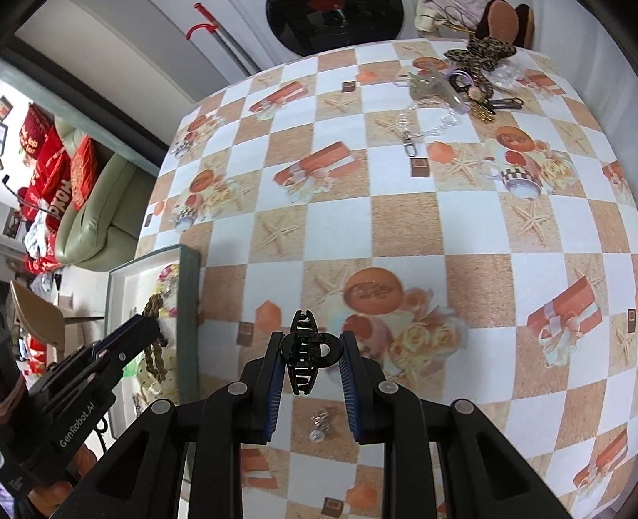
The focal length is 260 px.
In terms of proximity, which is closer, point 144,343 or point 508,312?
point 144,343

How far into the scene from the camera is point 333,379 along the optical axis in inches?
8.06

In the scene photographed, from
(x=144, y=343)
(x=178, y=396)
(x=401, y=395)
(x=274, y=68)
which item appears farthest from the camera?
(x=274, y=68)

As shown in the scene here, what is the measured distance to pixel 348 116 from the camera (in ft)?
0.95

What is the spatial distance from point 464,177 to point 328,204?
0.14m

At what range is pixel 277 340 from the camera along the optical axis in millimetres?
111

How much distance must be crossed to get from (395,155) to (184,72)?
90.2 centimetres

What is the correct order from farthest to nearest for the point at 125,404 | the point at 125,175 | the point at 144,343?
1. the point at 125,175
2. the point at 125,404
3. the point at 144,343

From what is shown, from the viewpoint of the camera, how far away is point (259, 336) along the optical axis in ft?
0.79

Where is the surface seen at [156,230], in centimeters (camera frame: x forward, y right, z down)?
(36.0, -26.7, -5.2)

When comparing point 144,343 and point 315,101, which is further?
point 315,101

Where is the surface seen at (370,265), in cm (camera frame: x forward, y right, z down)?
(22.5, 4.6, 0.6)

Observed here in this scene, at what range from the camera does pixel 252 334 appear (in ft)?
0.80

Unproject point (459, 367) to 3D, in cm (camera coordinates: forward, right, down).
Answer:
(17.2, 11.6, 8.6)

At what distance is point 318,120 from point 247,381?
0.32 metres

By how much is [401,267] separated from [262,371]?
0.17 metres

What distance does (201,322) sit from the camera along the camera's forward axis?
0.27 meters

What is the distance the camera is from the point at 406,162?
24.3 centimetres

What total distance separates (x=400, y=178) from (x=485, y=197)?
8.8 centimetres

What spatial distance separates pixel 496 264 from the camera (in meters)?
0.18

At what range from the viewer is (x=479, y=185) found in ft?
0.69

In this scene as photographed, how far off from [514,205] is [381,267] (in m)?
0.15

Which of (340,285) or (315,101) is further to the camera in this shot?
(315,101)
